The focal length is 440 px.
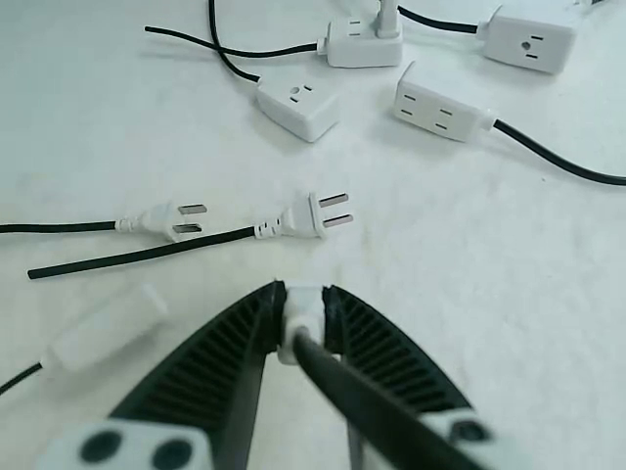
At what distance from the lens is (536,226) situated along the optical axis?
215 mm

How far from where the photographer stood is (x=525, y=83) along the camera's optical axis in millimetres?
255

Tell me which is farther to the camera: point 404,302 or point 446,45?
point 446,45

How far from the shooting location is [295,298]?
5.07 inches

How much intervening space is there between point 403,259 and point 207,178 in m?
0.121

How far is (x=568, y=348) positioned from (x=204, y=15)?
0.311 meters

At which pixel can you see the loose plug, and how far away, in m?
(320, 212), 0.228 m

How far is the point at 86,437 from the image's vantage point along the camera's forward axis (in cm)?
7.2

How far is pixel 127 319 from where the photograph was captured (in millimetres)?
220

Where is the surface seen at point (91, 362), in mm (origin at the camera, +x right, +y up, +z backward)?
(-103, -64, -213)

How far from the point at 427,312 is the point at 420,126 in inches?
4.29

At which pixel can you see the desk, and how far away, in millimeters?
[509,255], 210 millimeters

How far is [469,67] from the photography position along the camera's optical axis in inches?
10.53

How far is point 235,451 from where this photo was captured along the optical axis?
0.279 feet

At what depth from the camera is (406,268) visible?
21.5 centimetres

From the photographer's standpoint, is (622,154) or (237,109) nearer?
(622,154)

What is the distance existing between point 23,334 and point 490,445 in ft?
0.766

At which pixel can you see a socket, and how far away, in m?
(299, 106), 0.255 m

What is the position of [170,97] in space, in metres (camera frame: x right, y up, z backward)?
(-0.090, 0.086, -0.294)

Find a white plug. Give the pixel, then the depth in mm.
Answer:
(299, 321), 119 mm

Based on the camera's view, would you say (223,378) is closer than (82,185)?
Yes
